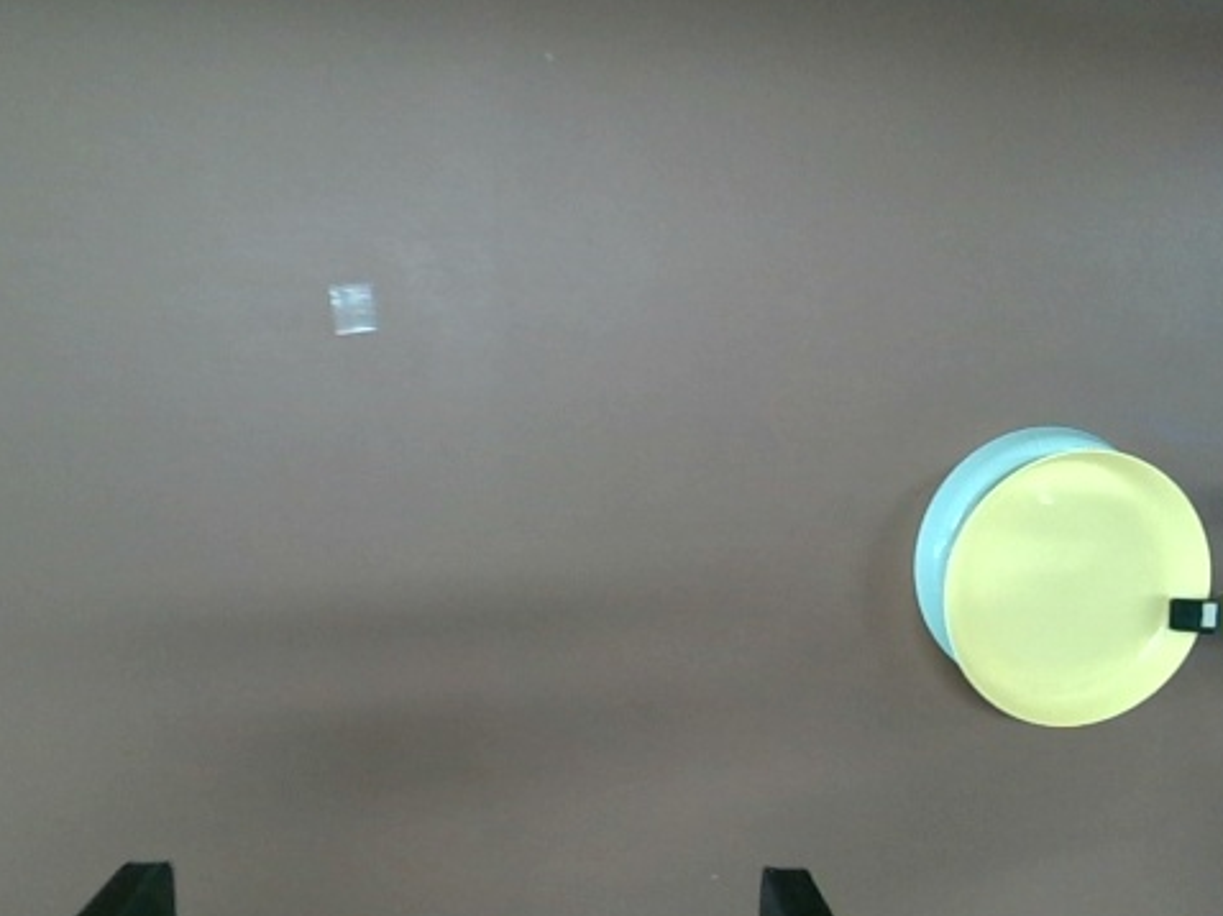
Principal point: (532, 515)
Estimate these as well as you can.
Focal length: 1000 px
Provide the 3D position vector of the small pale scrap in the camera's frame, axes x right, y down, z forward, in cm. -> (-11.2, -13.2, 61.2)
